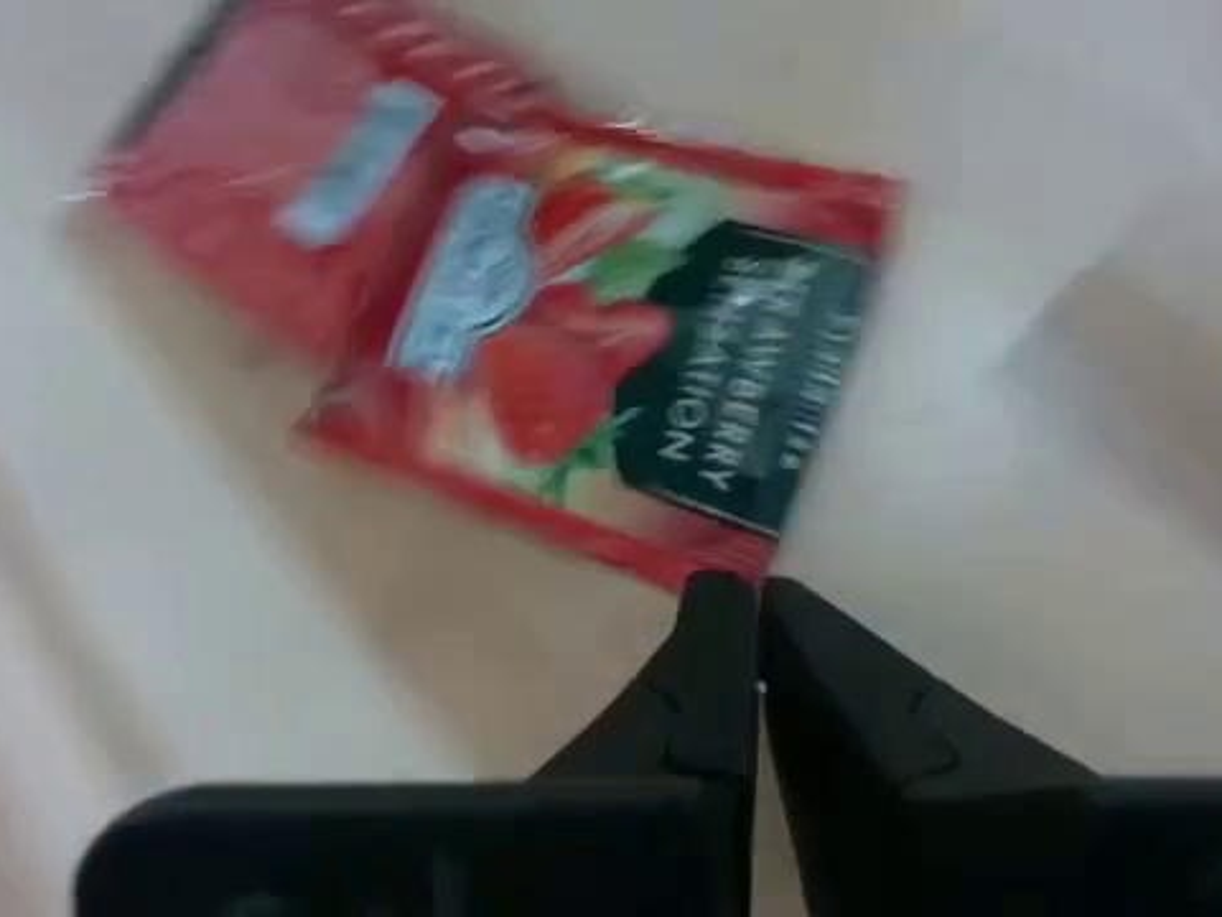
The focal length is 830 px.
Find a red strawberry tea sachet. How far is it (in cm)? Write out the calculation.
Position in the image: (604, 360)
Opposite edges: (523, 524), (675, 143)
Apparent size = sqrt((675 - 523)**2 + (524 - 143)**2) = 410 px
Actual size ~ 6.2 cm
Distance = focal length * actual size / apparent size = 830 * 6.2 / 410 = 12.6 cm
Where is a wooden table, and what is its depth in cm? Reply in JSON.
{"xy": [1187, 306], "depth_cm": 10.7}
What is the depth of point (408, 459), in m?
0.123
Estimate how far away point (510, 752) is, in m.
0.110
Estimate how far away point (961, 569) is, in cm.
10.4
